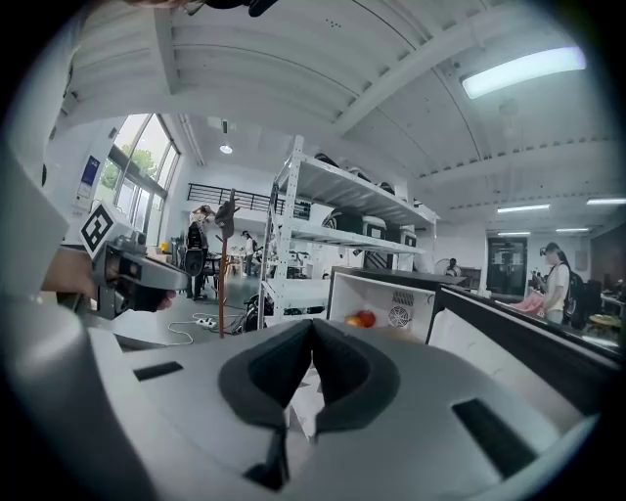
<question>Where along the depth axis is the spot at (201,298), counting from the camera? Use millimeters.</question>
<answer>The camera is 2165 millimeters from the spot at (201,298).</answer>
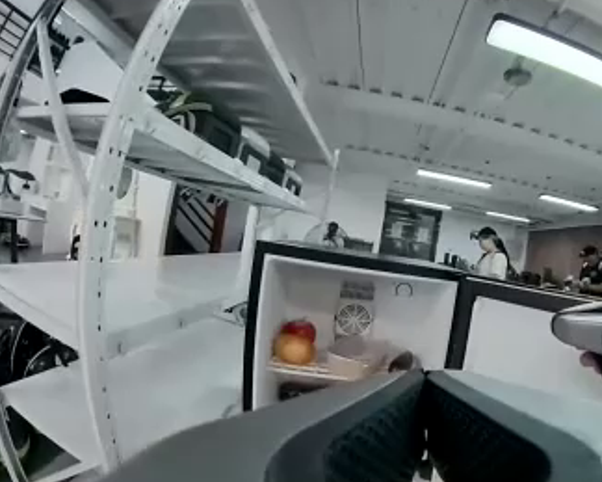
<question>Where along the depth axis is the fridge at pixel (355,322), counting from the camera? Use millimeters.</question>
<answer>The camera is 722 millimeters from the fridge at pixel (355,322).</answer>
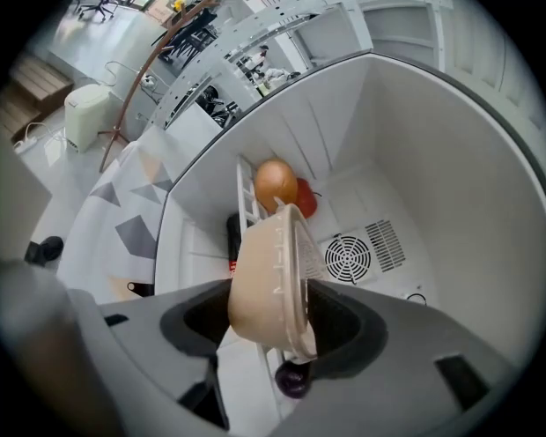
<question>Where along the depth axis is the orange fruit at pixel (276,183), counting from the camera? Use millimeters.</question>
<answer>The camera is 168 millimeters from the orange fruit at pixel (276,183).</answer>
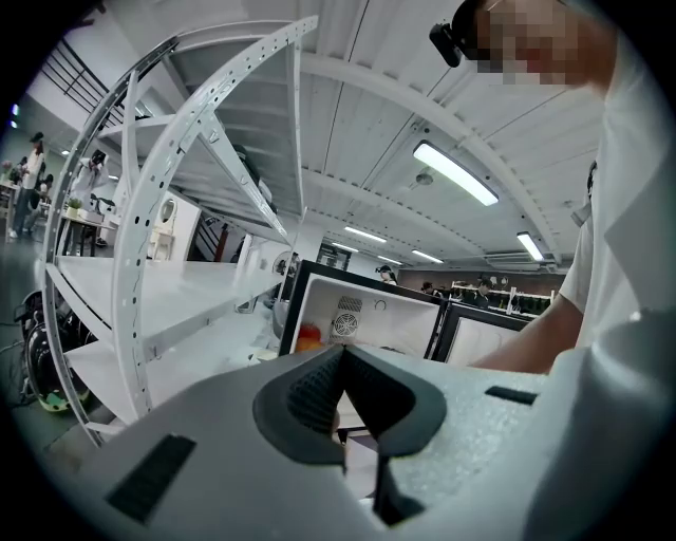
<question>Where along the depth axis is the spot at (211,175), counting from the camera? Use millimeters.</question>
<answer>The camera is 368 millimeters from the spot at (211,175).</answer>
